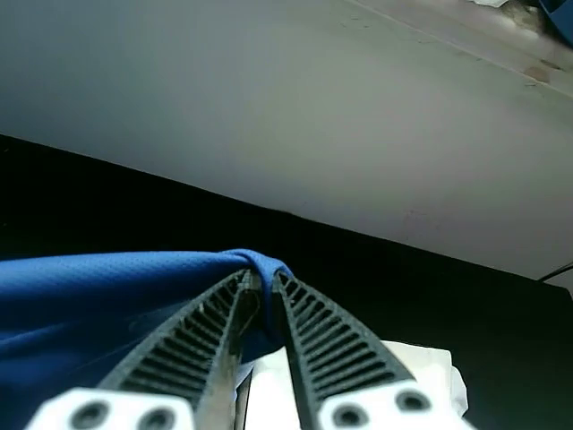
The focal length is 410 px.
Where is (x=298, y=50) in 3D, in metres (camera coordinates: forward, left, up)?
(0.304, -0.012, 0.118)

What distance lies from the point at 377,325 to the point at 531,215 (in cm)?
20.0

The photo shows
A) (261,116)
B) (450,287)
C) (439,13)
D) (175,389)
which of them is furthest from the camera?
(450,287)

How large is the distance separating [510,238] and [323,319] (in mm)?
443

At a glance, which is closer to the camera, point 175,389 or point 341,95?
point 175,389

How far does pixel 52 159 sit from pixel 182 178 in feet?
0.439

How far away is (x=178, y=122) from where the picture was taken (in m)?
0.383

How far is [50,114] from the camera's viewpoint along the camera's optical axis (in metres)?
0.394

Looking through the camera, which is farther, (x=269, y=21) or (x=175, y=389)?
(x=269, y=21)

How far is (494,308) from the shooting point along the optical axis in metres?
0.487

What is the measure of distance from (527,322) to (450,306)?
0.106 m

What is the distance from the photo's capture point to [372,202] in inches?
17.62

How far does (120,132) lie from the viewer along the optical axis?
40.2 cm

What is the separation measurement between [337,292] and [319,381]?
0.357 meters

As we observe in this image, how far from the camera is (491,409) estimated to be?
402 mm

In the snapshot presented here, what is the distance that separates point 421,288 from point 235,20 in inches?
13.79

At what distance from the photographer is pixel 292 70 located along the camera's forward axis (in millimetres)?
319

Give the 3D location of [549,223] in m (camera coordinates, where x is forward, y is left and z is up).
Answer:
(0.437, -0.286, -0.015)

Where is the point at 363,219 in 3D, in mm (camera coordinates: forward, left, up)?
(474, -95, -12)

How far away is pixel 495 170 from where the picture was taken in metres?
0.382

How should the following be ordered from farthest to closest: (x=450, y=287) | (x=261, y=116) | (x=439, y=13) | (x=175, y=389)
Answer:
(x=450, y=287) → (x=261, y=116) → (x=439, y=13) → (x=175, y=389)

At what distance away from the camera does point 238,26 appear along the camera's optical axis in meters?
0.294

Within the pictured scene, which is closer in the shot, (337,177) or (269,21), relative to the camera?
(269,21)
